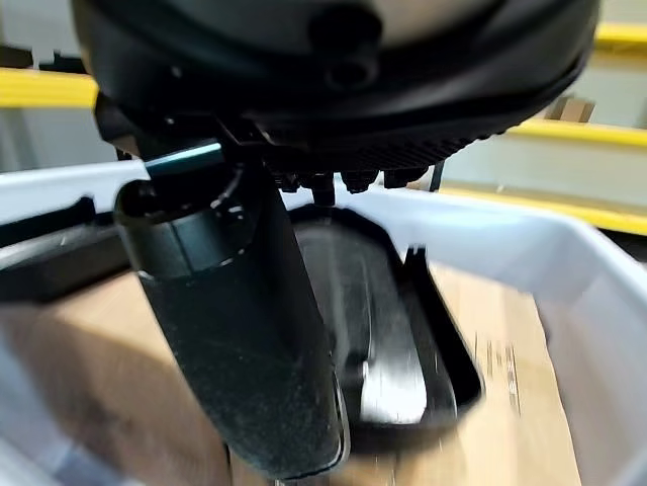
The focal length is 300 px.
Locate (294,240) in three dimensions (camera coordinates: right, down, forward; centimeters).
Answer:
(-0.7, -0.3, 7.3)

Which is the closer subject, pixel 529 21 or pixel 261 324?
pixel 529 21

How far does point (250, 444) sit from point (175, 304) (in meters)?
0.047

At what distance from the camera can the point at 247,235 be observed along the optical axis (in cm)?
6.1

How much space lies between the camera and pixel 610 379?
14.9 centimetres

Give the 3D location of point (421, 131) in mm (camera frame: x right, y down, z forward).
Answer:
(20, -24, 61)

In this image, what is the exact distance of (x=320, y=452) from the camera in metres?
0.091

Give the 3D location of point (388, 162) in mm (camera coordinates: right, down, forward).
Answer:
(17, -23, 77)

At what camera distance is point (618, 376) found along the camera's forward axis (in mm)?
144

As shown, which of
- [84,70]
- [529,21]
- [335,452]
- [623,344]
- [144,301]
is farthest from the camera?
[84,70]

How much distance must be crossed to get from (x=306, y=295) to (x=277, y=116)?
0.042m

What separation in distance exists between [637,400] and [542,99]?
152 mm

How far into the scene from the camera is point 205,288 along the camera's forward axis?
0.061 meters

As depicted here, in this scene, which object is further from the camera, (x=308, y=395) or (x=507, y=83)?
(x=308, y=395)

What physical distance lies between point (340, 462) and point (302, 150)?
0.095 meters

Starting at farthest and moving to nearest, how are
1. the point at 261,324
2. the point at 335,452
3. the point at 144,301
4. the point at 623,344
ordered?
1. the point at 144,301
2. the point at 623,344
3. the point at 335,452
4. the point at 261,324

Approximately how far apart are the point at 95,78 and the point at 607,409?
226 millimetres

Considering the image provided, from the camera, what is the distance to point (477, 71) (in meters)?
0.051

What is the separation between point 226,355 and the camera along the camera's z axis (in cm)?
6.9

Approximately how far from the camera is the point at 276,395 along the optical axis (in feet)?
0.249

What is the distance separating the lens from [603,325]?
0.168m

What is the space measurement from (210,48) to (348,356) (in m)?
0.163
